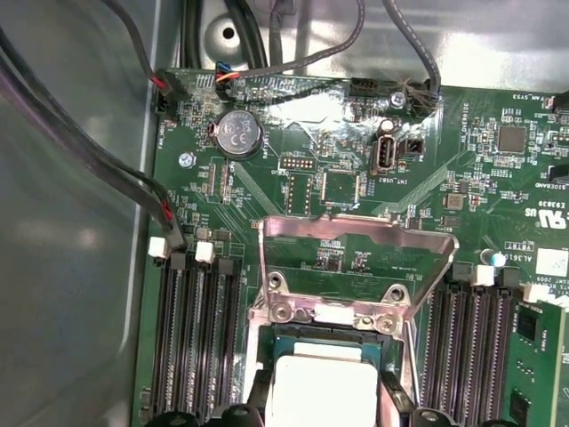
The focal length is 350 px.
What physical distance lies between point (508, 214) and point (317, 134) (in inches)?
3.74

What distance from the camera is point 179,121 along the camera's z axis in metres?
0.159

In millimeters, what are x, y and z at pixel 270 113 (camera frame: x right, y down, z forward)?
(-6, -47, 158)

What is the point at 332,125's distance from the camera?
0.159 meters

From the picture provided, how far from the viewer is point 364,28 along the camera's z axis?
0.545 ft

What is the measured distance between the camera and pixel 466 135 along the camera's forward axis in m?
0.158

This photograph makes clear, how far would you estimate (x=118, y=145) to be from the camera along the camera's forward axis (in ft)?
0.490

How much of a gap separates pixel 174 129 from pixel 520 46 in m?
0.165

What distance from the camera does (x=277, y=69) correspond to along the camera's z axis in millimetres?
154

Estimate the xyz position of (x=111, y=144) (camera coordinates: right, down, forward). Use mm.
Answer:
(-72, -31, 146)

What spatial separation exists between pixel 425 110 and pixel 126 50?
13.2 cm

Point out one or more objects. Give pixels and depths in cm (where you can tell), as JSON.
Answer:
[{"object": "cpu cover", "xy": [356, 229]}, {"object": "coin battery", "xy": [238, 133], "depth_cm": 15.4}]

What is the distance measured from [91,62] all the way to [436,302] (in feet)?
0.564

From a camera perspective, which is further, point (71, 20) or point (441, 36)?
point (441, 36)

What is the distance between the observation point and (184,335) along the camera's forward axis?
0.161 metres

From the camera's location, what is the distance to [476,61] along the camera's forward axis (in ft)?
0.530
